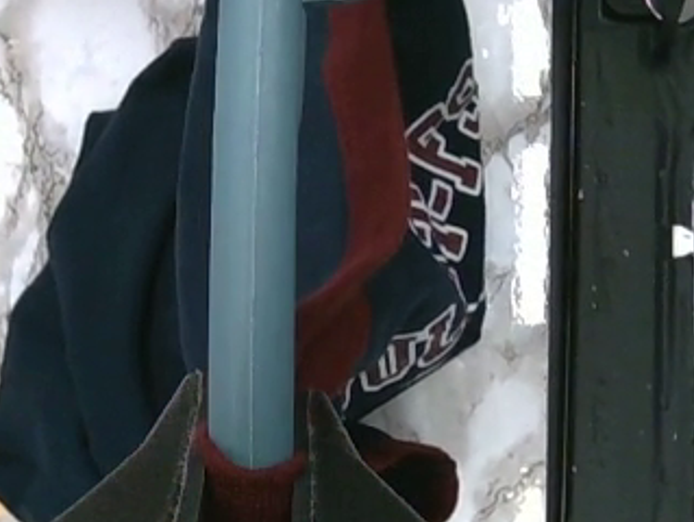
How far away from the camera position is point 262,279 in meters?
0.10

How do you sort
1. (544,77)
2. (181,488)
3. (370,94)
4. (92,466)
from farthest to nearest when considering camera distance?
(544,77), (92,466), (370,94), (181,488)

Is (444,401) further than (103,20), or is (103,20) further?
(103,20)

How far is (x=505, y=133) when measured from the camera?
17.73 inches

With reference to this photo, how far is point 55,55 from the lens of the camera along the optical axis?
460 mm

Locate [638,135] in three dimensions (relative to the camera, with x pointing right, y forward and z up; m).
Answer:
(0.150, 0.450, 0.064)

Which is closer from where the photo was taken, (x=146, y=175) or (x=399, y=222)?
(x=399, y=222)

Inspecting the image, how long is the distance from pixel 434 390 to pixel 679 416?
0.396ft

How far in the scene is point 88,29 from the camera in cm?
46.3

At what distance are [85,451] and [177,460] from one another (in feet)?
0.89

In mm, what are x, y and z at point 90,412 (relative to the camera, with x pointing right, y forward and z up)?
(-107, 349, -63)

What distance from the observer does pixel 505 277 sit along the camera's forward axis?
0.44 m

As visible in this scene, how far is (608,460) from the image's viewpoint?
41.8 cm

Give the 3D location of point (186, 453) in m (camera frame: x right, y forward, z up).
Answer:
(-0.020, 0.106, -0.024)

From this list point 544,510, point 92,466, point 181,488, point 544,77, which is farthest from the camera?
point 544,77

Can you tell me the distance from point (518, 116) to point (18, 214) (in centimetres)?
26.8

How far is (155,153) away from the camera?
377 millimetres

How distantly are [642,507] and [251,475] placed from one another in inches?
14.24

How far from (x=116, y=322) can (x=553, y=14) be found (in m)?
0.28

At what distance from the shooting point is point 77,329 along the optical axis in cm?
35.8

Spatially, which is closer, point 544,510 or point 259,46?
point 259,46

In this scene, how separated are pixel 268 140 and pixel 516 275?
0.35 m

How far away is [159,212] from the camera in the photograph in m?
0.35
